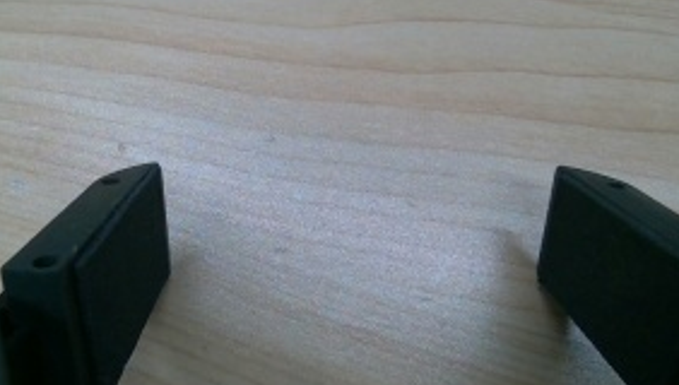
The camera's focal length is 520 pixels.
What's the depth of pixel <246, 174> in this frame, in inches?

4.3

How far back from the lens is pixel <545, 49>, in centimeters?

13.0

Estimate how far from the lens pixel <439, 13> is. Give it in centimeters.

13.4

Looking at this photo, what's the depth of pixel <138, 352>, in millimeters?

92

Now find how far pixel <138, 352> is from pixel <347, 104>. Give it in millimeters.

67

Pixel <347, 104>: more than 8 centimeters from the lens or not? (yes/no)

Yes

